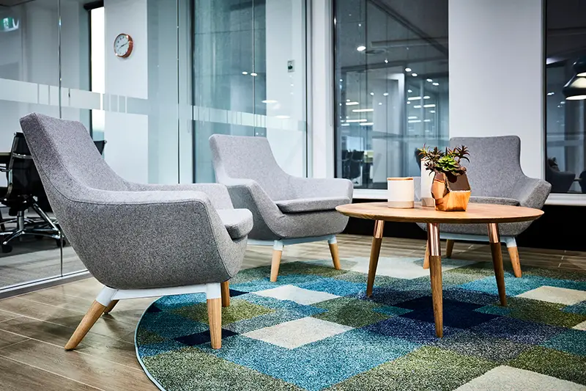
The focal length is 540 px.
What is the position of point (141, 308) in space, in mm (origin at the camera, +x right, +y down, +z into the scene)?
(-753, 559, 2652)

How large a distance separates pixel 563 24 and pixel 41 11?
4271 mm

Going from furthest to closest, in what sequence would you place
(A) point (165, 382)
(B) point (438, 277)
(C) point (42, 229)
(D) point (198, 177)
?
(D) point (198, 177)
(C) point (42, 229)
(B) point (438, 277)
(A) point (165, 382)

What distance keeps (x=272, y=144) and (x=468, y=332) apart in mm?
3717

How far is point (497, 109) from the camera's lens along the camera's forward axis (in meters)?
5.00

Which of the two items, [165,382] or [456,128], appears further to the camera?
[456,128]

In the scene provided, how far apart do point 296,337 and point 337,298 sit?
0.69 meters

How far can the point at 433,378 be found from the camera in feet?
5.60

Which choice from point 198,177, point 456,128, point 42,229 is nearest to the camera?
point 42,229

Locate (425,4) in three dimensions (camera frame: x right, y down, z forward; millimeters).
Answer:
(1365, -1973, 5523)

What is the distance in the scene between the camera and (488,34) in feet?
16.5

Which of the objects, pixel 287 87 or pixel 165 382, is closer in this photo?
pixel 165 382

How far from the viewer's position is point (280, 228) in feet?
10.6

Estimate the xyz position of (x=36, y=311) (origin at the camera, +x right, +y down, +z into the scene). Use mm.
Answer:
(-1262, 571, 2639)

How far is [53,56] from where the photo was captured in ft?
10.6

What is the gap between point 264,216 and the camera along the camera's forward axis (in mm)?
3201

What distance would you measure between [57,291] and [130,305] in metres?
0.63

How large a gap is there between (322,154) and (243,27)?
5.46ft

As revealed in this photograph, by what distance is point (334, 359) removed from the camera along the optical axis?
1.90 m

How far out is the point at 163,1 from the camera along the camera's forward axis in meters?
4.10

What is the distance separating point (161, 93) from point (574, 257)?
11.2ft

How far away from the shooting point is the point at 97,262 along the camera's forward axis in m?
1.99

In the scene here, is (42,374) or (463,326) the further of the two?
(463,326)
